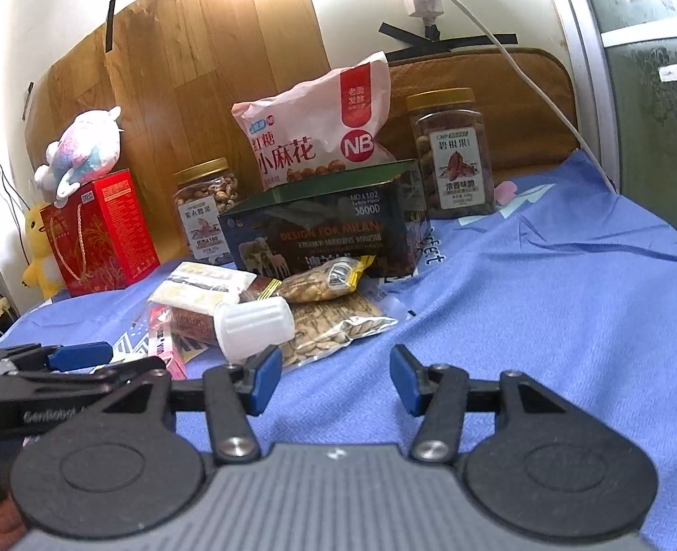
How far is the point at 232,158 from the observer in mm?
511

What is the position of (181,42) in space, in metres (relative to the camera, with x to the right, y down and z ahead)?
(-0.268, -0.400, 0.416)

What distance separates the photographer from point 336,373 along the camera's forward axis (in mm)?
186

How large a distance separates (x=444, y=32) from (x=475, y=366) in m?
0.486

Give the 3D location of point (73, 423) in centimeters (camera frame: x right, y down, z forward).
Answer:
(-5.5, 3.1, 4.7)

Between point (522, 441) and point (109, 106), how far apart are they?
2.459ft

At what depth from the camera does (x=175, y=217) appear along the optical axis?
1.845 feet

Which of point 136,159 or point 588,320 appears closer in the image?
point 588,320

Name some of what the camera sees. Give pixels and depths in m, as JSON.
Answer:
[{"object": "red gift box", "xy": [99, 228], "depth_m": 0.444}, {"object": "dark tin", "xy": [321, 236], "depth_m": 0.304}, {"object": "pink bag", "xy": [316, 130], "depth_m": 0.407}, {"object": "peanut bag", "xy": [325, 283], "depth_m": 0.252}, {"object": "plush toy", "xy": [83, 153], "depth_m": 0.390}, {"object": "nut jar", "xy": [205, 206], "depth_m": 0.447}]

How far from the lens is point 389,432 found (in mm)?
144

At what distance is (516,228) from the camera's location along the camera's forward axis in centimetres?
27.9

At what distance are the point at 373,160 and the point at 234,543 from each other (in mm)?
415

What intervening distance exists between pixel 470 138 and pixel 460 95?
0.183 feet

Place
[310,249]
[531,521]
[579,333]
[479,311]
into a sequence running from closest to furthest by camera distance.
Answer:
[531,521] < [579,333] < [479,311] < [310,249]

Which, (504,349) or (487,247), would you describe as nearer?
(504,349)

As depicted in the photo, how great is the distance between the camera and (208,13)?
0.388 metres

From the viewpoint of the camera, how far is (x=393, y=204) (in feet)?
0.874

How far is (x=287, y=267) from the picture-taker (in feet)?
1.115
